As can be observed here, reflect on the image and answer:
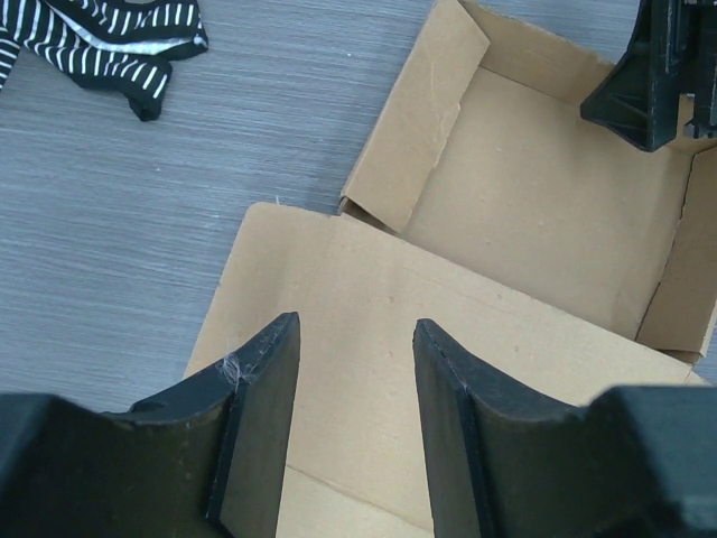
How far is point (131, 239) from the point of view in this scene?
1.119ft

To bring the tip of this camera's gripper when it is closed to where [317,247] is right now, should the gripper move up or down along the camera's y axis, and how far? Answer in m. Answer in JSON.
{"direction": "up", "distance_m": 0.033}

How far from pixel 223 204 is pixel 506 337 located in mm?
235

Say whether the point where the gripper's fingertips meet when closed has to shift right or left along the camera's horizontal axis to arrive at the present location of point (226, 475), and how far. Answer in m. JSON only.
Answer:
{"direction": "left", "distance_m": 0.019}

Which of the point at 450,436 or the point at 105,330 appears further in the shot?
the point at 105,330

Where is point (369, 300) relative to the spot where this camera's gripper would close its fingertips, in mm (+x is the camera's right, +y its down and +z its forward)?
(9, 3, 144)

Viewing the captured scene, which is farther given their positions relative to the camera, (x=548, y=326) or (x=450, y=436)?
(x=548, y=326)

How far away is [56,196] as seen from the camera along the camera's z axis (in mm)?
344

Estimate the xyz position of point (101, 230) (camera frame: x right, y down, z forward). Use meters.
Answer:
(-0.202, -0.032, 0.341)

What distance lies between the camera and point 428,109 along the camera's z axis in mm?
323

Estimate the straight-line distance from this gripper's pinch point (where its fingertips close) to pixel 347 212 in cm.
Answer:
16.0

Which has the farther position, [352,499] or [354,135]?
[354,135]

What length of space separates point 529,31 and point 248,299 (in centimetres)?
28.7

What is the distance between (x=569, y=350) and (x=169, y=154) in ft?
1.094

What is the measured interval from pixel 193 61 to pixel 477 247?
0.933 ft

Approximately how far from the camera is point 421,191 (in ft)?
1.083

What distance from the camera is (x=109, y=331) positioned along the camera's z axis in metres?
0.329

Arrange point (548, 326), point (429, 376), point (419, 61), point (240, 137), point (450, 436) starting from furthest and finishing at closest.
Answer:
point (240, 137) → point (419, 61) → point (548, 326) → point (429, 376) → point (450, 436)

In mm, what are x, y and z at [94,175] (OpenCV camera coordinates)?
(-212, -77, 349)

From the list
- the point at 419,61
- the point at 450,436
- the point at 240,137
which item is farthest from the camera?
the point at 240,137

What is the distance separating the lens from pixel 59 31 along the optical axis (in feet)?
1.136

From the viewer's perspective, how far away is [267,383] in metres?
0.099

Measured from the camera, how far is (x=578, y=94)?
36.4 cm

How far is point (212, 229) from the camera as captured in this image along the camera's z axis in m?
0.345

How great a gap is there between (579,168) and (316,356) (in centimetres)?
26.7

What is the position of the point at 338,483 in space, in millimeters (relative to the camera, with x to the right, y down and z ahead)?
(-15, 154, 316)

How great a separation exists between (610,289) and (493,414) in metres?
0.338
